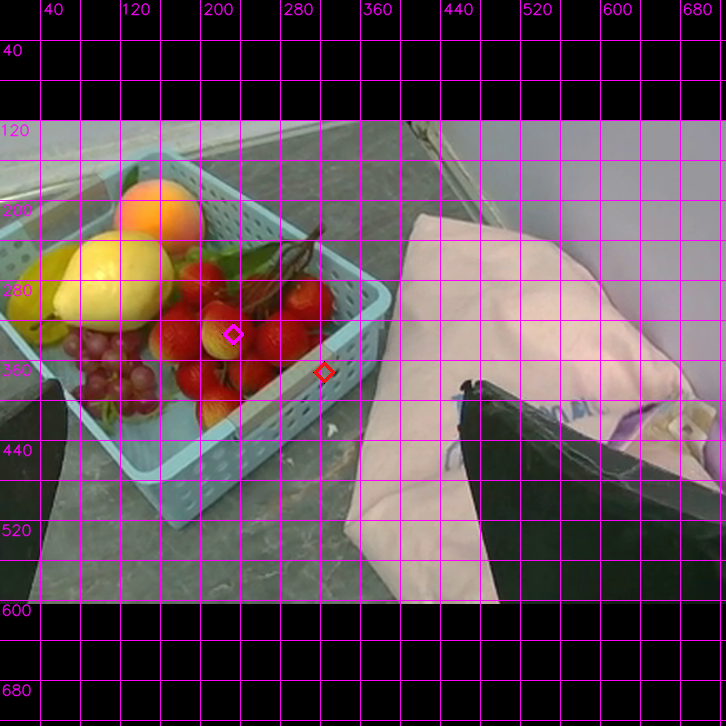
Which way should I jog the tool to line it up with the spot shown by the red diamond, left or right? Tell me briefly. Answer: Confirmed: right.
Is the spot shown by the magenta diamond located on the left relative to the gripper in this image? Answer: yep
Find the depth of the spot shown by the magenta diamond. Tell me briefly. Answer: 47.1 cm from the camera.
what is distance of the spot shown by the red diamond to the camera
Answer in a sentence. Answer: It's roughly 46.6 cm from the lens.
